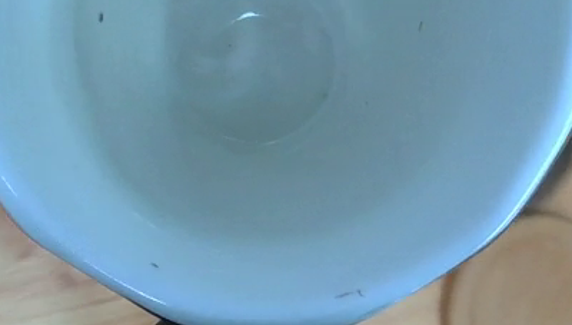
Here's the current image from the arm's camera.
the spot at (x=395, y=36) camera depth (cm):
11.6
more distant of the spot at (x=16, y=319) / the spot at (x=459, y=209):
spot at (x=16, y=319)
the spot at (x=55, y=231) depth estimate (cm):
7.4
